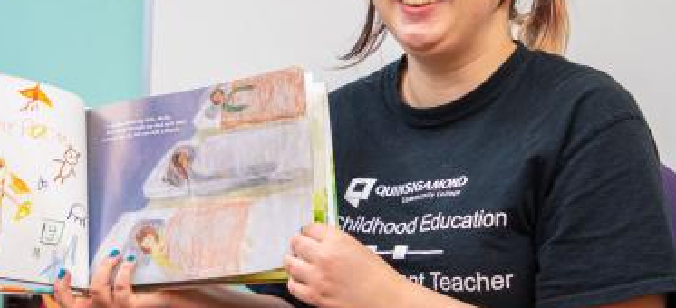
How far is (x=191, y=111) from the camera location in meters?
1.20

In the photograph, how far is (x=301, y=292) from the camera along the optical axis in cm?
111

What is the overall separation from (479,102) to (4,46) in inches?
50.1

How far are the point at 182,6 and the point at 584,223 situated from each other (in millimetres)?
1136

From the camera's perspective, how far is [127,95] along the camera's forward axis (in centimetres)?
214

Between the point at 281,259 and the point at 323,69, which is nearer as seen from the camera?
the point at 281,259

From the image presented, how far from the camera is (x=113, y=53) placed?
2157mm

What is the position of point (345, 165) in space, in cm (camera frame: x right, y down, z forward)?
(1, 1, 132)

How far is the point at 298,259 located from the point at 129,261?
8.9 inches

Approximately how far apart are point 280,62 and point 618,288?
1036 millimetres

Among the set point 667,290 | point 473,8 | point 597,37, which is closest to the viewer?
point 667,290

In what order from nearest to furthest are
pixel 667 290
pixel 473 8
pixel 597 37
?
1. pixel 667 290
2. pixel 473 8
3. pixel 597 37

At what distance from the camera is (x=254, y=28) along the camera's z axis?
2028mm

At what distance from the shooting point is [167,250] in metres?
1.20

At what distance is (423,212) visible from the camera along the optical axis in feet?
3.96

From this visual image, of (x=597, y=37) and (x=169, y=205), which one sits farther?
(x=597, y=37)

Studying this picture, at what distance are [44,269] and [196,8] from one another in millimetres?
914

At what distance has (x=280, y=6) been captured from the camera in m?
2.01

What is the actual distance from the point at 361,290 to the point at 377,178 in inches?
8.3

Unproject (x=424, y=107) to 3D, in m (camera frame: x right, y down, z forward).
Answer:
(0.09, -0.05, 1.29)

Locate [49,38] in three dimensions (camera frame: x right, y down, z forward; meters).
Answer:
(-0.53, -0.21, 2.20)

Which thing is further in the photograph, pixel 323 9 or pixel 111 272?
pixel 323 9

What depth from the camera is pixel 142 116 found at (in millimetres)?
1244
